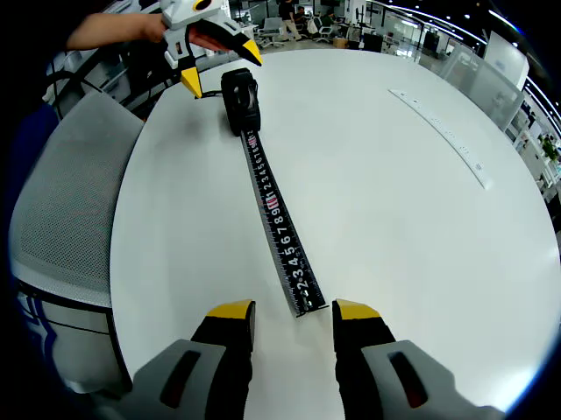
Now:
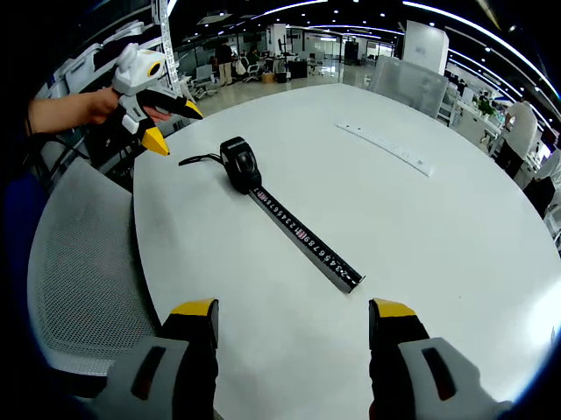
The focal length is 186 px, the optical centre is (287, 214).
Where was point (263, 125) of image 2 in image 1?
[301, 70]
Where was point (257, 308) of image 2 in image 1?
[183, 278]
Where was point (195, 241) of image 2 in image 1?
[164, 179]
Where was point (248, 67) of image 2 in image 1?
[320, 28]
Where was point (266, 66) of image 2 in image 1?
[340, 32]
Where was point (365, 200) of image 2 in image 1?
[391, 185]
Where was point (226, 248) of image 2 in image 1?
[186, 193]
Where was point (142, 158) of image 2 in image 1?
[169, 90]
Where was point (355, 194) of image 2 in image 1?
[380, 172]
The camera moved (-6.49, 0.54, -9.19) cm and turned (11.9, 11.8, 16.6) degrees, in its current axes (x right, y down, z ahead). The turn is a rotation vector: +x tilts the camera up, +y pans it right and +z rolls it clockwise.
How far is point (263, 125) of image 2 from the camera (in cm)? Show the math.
Match in image 1: (301, 70)
Lens distortion: too large to triangulate
Depth by eye ≈ 50.4 cm
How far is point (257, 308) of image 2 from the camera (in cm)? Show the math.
Match in image 1: (183, 278)
Lens distortion: too large to triangulate
Depth by eye ≈ 20.5 cm
